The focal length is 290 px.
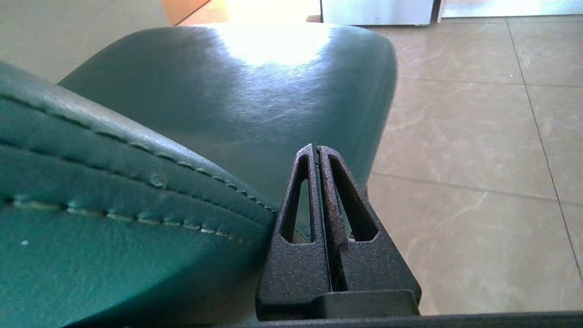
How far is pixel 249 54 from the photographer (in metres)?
0.34

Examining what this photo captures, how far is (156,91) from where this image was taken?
32.0 cm

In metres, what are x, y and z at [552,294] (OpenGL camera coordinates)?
(0.589, -0.291, -0.655)

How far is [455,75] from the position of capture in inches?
50.27

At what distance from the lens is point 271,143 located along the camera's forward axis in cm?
22.8

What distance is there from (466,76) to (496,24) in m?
0.55

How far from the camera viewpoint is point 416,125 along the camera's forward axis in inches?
43.19

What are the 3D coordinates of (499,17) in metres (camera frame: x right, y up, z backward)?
(1.110, 0.790, -1.543)

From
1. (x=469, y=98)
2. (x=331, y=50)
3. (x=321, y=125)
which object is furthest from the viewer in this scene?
(x=469, y=98)

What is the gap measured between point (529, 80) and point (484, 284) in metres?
0.94

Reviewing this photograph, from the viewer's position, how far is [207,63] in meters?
0.34

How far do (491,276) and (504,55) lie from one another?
3.620 feet

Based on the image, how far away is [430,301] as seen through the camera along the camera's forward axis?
2.243 feet

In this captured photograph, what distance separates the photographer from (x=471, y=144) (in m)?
1.00

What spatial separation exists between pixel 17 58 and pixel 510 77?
1.58 metres

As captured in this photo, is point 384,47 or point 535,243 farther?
point 535,243

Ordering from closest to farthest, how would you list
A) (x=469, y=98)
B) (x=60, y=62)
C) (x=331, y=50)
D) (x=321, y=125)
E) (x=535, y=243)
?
(x=321, y=125), (x=331, y=50), (x=60, y=62), (x=535, y=243), (x=469, y=98)

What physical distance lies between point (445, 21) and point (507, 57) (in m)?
0.47

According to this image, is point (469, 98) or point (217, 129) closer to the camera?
point (217, 129)

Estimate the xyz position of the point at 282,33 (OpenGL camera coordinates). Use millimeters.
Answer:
(-11, 164, -362)

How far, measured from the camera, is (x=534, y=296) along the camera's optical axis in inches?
25.86

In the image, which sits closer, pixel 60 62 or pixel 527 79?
pixel 60 62

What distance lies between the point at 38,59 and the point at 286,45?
0.53 meters
